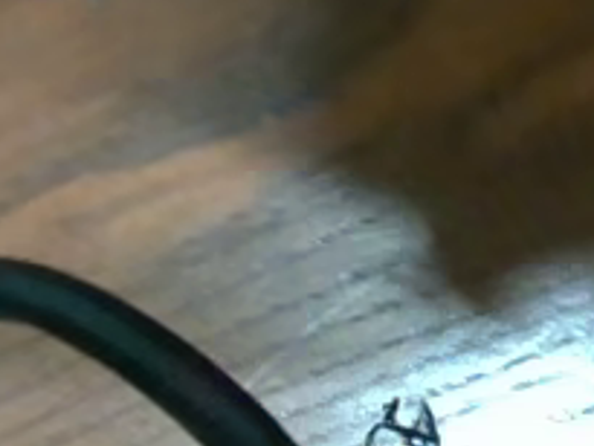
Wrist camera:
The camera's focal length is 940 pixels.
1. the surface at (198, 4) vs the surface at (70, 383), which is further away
surface at (70, 383)
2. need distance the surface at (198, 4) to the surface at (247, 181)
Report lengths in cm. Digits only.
2.2
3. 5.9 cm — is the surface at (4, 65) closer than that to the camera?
Nope
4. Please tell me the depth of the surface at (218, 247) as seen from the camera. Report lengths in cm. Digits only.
12.4
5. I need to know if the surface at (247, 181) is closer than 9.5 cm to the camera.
Nope
